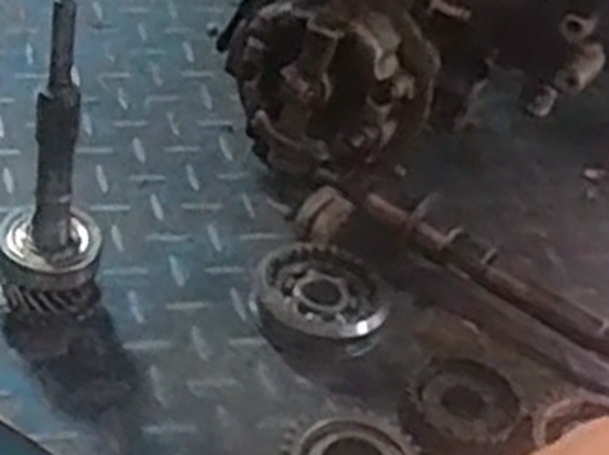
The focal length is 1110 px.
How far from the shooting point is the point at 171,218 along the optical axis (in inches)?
25.82

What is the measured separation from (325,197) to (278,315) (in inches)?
3.45

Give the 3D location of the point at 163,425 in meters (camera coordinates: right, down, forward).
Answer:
(-0.067, 0.096, 0.527)

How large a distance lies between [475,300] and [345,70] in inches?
5.99

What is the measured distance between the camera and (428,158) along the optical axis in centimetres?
73.3

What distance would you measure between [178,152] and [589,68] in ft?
0.81

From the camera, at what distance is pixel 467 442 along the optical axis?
526 millimetres

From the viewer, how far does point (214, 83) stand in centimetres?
76.9

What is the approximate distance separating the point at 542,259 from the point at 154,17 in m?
0.34

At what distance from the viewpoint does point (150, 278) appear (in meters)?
0.61

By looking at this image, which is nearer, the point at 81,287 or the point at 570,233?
the point at 81,287

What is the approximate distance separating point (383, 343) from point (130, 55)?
1.016ft

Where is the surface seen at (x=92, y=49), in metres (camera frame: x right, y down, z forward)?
(-0.151, -0.128, 0.787)

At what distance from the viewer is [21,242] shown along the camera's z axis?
1.799 feet

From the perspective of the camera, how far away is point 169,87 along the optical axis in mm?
763

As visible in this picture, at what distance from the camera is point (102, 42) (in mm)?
795

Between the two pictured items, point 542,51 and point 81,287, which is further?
point 542,51

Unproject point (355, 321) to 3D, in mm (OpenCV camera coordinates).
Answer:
(26, 49, 588)

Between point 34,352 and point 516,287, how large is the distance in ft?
0.85

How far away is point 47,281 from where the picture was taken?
54.1 cm
